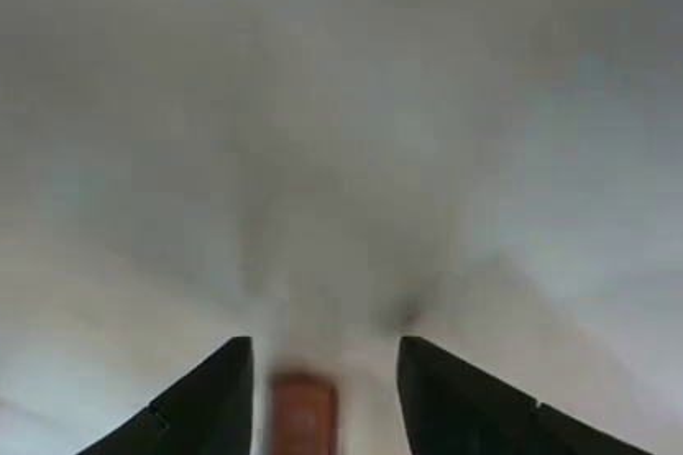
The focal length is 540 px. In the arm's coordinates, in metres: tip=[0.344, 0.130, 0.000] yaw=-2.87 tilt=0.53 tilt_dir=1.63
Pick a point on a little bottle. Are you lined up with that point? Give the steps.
Little bottle: at (301, 450)
Spot straight below the gripper: (340, 337)
Error right in the picture ≈ -0.006 m
Error up in the picture ≈ -0.017 m
Picture right, in the arm's axes = (cos(yaw), sin(yaw)) = (cos(-2.87), sin(-2.87)) = (-0.963, -0.268)
Picture up, in the arm's axes = (-sin(yaw), cos(yaw)) = (0.268, -0.963)
Move = error right · picture right + error up · picture up = -0.006 · (-0.963, -0.268) + (-0.017) · (0.268, -0.963) = (0.001, 0.018) m
Target = tip + move = (0.344, 0.130) + (0.001, 0.018) = (0.345, 0.148) m
Length of the move = √(0.001² + 0.018²) = 0.018 m
Lined up (within 0.02 m)? 0.018 < 0.02, so yes
